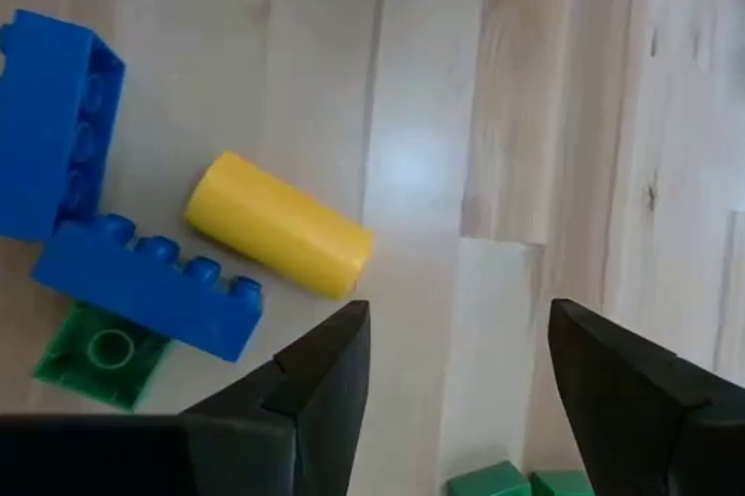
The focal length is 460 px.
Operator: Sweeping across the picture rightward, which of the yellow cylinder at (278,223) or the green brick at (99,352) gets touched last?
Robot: The yellow cylinder.
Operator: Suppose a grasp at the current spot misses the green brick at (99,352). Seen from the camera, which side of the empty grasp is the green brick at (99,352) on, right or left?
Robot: Left.
